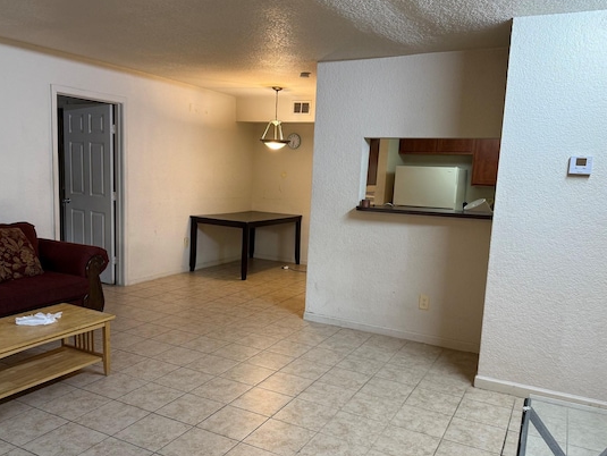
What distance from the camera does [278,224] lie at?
649 centimetres

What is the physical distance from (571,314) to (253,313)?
2597 millimetres

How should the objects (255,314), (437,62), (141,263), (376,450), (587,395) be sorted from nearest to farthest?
(376,450) → (587,395) → (437,62) → (255,314) → (141,263)

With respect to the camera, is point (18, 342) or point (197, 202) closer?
point (18, 342)

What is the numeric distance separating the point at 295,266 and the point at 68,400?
425cm

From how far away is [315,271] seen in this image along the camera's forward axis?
13.9ft

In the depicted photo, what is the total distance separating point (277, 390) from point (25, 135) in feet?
9.90

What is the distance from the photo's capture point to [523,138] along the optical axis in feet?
9.39

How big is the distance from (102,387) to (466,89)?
3148mm

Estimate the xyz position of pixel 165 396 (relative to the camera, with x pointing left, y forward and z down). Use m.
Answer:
(0.79, 2.72, 0.96)

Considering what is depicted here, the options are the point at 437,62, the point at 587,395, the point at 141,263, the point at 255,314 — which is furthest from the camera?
the point at 141,263

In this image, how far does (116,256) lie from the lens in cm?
515

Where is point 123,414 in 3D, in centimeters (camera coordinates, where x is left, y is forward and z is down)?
(95, 249, 98)

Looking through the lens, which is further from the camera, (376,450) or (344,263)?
(344,263)

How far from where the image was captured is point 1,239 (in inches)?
136

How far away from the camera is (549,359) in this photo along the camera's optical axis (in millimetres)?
2880

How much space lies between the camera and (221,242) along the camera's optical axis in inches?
259

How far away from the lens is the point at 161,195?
5475 millimetres

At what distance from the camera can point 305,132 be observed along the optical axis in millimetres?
6642

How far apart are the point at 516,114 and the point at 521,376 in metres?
1.59

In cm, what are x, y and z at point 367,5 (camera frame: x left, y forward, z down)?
(-35, 268, -121)

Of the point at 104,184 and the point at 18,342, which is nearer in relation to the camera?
the point at 18,342

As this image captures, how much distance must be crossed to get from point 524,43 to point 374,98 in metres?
1.25
